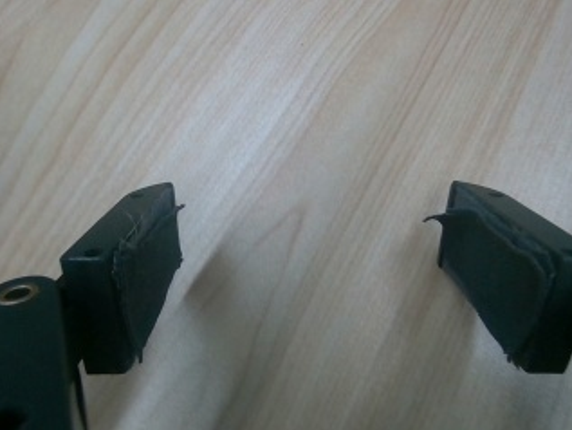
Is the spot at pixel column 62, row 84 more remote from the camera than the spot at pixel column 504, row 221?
Yep.

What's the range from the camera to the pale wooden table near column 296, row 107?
Approximately 0.127 meters.

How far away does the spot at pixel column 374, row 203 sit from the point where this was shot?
I'd estimate 0.112 meters.

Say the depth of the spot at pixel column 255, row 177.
About 0.119 meters.

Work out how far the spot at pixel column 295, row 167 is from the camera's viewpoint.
About 0.119 meters.

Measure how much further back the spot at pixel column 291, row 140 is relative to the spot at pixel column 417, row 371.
It's 0.028 meters deeper.

